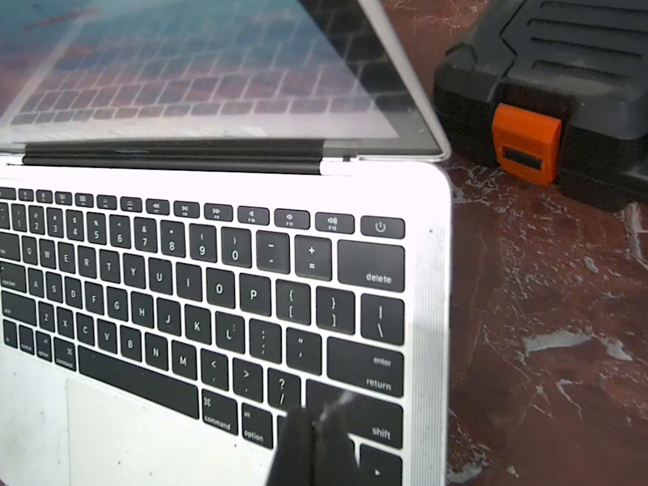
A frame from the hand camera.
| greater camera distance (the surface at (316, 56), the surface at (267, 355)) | The surface at (267, 355). |
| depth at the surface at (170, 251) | 21 centimeters. |
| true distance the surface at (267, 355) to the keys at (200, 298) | 4 centimeters. |
